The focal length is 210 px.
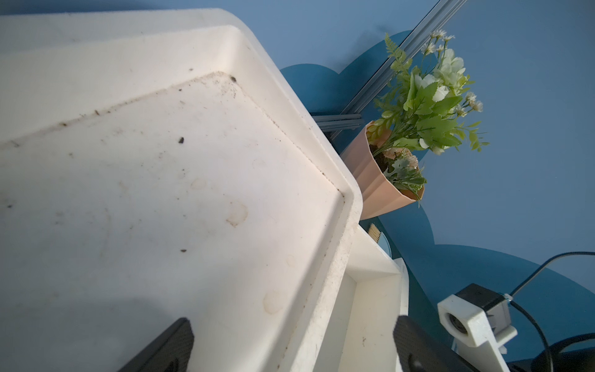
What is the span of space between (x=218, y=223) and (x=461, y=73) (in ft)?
1.501

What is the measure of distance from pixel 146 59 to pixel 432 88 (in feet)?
1.310

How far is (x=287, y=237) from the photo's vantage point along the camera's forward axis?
15.4 cm

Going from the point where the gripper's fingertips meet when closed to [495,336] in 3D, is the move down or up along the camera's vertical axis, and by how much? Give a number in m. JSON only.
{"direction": "down", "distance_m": 0.059}

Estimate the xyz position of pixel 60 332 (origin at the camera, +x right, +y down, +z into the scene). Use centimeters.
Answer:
(-9.2, 4.8, 8.1)

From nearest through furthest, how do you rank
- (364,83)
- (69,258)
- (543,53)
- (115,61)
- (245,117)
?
(69,258) < (115,61) < (245,117) < (543,53) < (364,83)

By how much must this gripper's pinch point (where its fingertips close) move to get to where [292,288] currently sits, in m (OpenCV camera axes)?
(-0.001, 0.004, 0.046)

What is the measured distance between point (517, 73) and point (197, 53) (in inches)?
24.04

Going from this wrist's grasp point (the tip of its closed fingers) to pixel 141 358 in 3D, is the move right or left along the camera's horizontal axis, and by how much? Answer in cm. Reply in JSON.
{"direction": "left", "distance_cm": 5.1}

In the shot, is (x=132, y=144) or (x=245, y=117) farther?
(x=245, y=117)

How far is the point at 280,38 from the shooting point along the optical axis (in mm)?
320

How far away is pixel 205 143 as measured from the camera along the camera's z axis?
14.7 centimetres

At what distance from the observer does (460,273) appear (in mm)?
603

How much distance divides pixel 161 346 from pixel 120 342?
32mm

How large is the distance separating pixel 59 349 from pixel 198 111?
138 millimetres

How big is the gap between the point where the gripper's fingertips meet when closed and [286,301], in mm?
42

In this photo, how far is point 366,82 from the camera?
0.578 meters

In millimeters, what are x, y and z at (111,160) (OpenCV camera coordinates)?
(-98, -21, 112)

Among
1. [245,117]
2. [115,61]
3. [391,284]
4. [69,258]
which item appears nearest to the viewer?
[69,258]

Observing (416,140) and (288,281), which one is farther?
(416,140)

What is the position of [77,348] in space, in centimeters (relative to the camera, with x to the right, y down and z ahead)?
(-8.6, 5.4, 8.2)

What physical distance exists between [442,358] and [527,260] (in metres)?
0.676

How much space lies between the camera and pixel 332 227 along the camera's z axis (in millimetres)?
179

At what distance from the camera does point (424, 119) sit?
39.0cm

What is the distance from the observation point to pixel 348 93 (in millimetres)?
577

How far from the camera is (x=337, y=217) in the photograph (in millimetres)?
186
